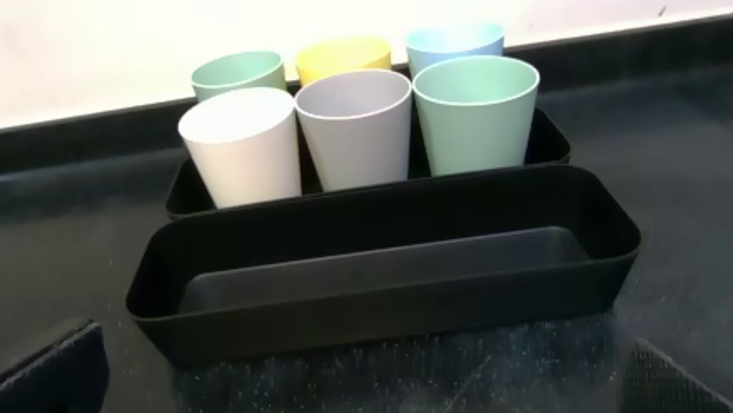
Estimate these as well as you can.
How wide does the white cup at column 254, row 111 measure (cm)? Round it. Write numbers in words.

Seven centimetres

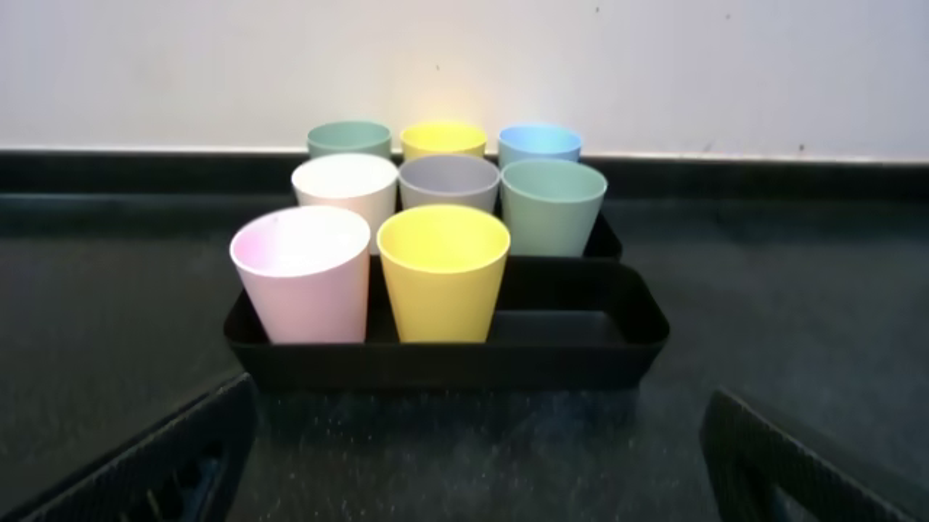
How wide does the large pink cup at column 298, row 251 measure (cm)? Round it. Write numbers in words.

Seven centimetres

